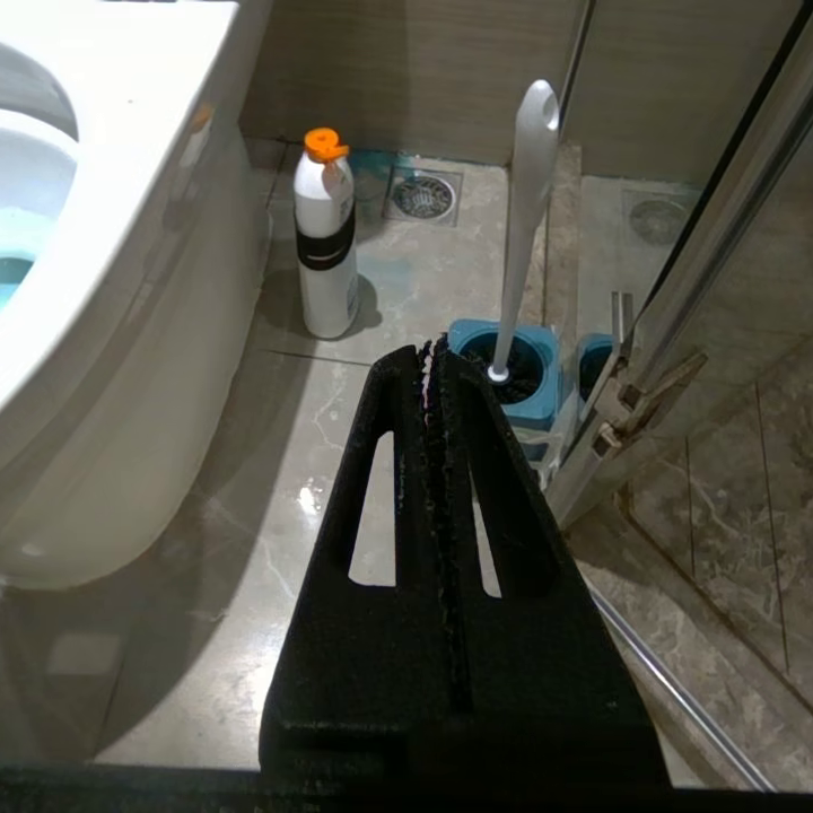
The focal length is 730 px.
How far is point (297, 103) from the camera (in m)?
1.004
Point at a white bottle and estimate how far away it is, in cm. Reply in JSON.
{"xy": [325, 212], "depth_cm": 70.9}
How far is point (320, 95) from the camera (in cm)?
98.7
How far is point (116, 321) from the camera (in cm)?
45.9
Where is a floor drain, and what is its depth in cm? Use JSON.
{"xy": [425, 193], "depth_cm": 101.0}
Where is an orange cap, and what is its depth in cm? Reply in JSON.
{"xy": [320, 142], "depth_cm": 67.0}
